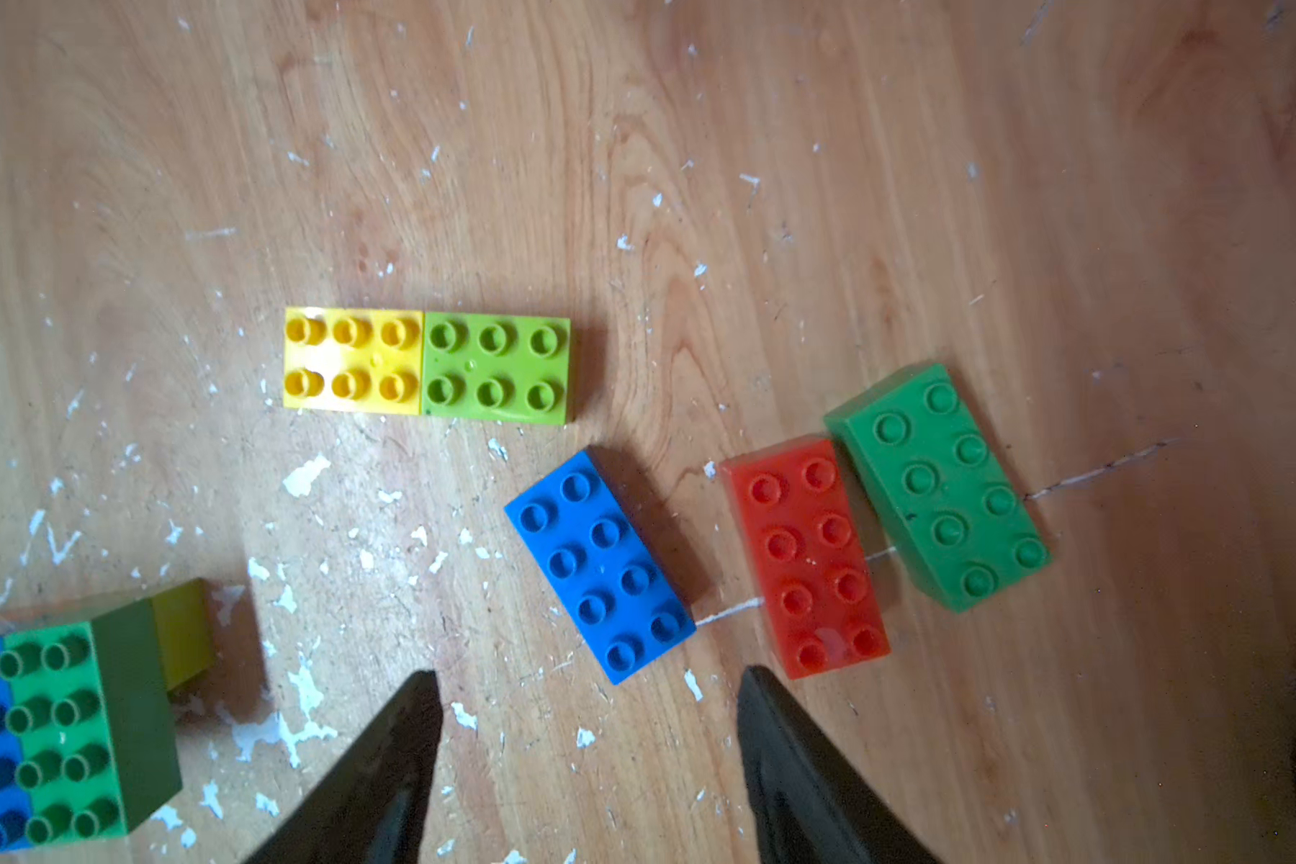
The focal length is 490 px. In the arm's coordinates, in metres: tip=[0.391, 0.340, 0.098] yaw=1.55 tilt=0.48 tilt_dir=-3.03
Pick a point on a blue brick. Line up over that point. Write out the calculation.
Blue brick: pixel (601, 565)
Where the gripper would land: (607, 595)
Gap right in the picture ≈ -0.001 m
Gap up in the picture ≈ 0.008 m
Picture right, in the arm's axes = (cos(yaw), sin(yaw)) = (cos(1.55), sin(1.55)) = (0.021, 1.000)
Picture up, in the arm's axes = (-sin(yaw), cos(yaw)) = (-1.000, 0.021)
Move = gap right × picture right + gap up × picture up = -0.001 × (0.021, 1.000) + 0.008 × (-1.000, 0.021) = (-0.008, -0.001) m
Target = tip + move = (0.391, 0.340) + (-0.008, -0.001) = (0.383, 0.339) m
Length of the move = √((-0.008)² + (-0.001)²) = 0.008 m
Lined up to begin with (within 0.02 m)? 0.008 < 0.02, so yes
